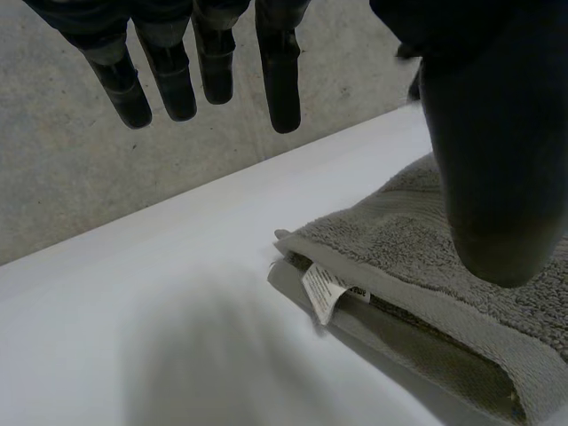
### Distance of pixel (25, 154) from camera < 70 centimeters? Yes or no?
Yes

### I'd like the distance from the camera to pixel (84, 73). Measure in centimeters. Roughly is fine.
Somewhere near 50 centimeters.

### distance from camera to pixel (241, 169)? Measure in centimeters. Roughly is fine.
Maybe 65 centimeters.

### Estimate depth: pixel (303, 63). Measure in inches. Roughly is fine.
It's 26 inches away.

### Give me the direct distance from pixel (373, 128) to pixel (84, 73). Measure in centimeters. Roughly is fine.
Approximately 51 centimeters.

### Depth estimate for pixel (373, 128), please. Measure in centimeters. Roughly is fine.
Close to 69 centimeters.

